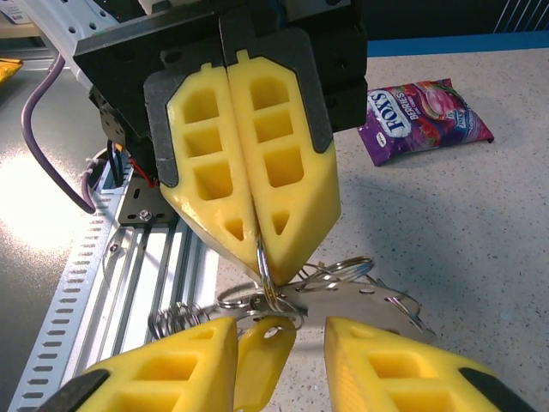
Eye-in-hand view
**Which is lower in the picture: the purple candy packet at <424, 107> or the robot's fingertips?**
In the picture, the robot's fingertips appear lower than the purple candy packet at <424, 107>.

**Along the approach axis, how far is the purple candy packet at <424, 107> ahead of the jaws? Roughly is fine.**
Close to 401 millimetres.

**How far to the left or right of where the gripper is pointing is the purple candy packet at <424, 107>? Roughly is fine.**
About 198 millimetres to the right.

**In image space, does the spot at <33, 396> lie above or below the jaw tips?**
In the image, the spot at <33, 396> is below the jaw tips.

